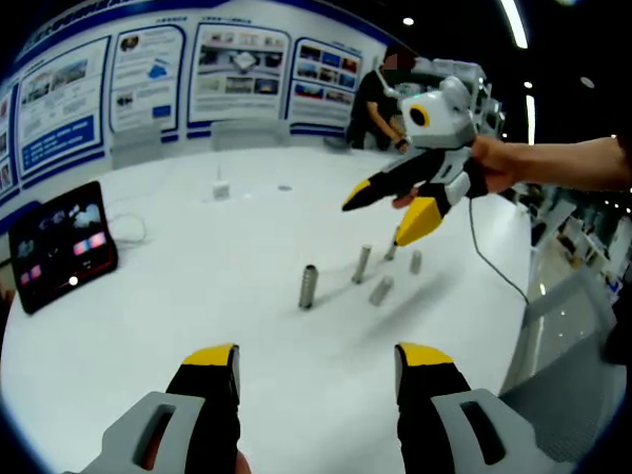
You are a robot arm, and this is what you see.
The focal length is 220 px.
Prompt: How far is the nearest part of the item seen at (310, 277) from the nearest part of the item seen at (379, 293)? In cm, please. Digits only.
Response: 7.4

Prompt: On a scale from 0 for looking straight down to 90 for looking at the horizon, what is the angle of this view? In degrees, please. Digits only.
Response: 59

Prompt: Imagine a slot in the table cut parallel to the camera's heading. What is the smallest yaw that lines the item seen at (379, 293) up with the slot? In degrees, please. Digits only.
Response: 34

